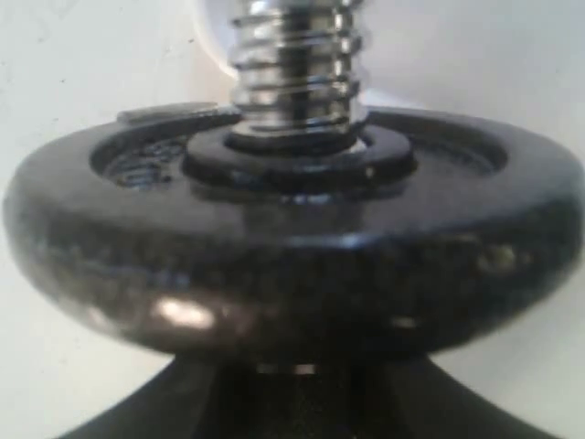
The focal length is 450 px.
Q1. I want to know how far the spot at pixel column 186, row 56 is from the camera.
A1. 0.160 m or so.

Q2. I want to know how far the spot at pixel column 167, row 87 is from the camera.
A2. 0.159 m or so.

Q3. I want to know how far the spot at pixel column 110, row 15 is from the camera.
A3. 0.154 m or so.

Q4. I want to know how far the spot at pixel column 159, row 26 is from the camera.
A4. 0.157 m or so.

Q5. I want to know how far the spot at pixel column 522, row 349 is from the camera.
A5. 0.189 m or so.

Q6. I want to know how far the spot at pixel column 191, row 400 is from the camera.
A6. 0.067 m or so.

